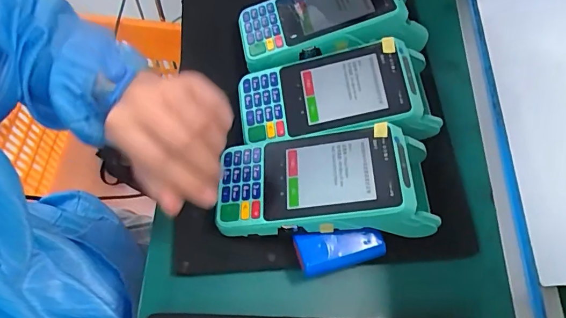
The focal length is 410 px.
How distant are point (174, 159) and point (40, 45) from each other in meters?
0.192

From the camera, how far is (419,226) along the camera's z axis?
305 millimetres

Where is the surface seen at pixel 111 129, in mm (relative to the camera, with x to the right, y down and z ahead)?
(-110, -19, 265)

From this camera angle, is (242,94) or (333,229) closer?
(333,229)

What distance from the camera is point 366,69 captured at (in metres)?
0.346

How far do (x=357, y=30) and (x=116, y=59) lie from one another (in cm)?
20.4

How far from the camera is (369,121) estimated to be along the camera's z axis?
32.7 cm

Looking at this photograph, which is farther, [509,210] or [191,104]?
[509,210]

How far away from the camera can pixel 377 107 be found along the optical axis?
13.04 inches

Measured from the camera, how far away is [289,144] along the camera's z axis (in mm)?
332

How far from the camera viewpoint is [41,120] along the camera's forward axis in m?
0.381

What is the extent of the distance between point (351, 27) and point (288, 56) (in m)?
0.060

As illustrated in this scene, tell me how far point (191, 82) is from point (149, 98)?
31 mm

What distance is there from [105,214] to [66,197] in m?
0.051

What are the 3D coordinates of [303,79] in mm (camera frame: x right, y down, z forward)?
(18, -69, 356)

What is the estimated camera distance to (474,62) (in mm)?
438

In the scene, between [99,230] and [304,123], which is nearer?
[304,123]

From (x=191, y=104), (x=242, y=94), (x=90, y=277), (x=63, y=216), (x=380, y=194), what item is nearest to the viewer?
(x=191, y=104)

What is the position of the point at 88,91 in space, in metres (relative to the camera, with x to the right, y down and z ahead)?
(-0.152, -0.053, 0.322)

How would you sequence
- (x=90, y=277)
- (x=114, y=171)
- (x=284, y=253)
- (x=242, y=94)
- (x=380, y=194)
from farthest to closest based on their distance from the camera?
(x=114, y=171)
(x=90, y=277)
(x=242, y=94)
(x=284, y=253)
(x=380, y=194)

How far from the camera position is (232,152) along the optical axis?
1.117 ft

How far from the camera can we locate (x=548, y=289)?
1.108ft

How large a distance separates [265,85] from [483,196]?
0.221 m
